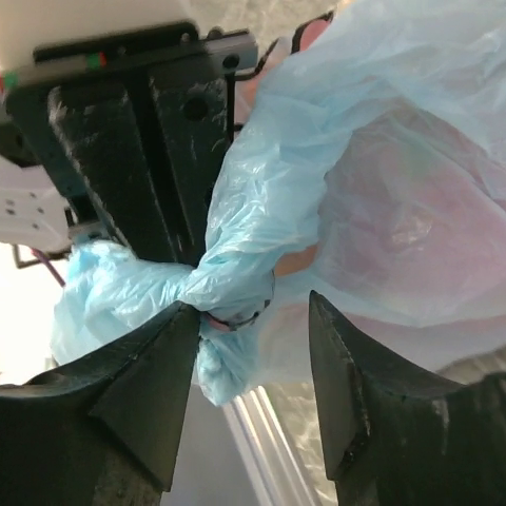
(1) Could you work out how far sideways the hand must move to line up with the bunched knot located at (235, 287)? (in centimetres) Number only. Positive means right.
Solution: -0.4
